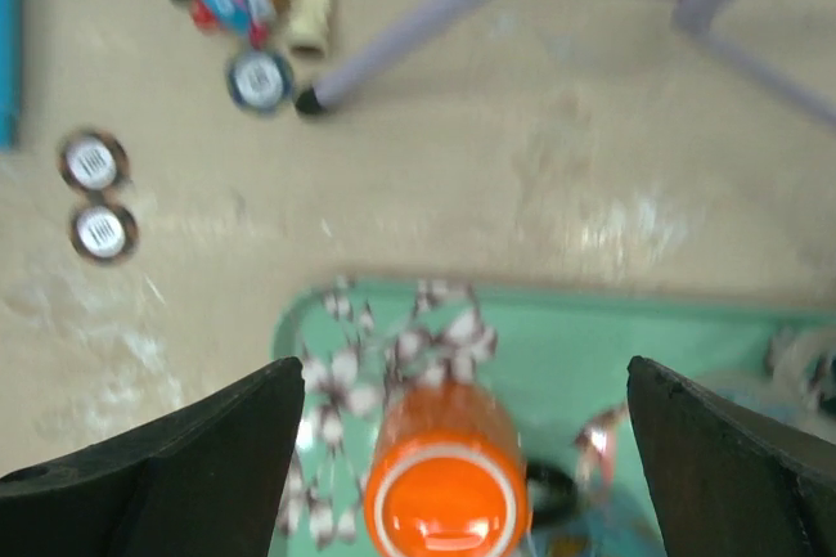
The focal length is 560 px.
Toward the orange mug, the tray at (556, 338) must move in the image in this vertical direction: down.
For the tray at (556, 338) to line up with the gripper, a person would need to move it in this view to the left.
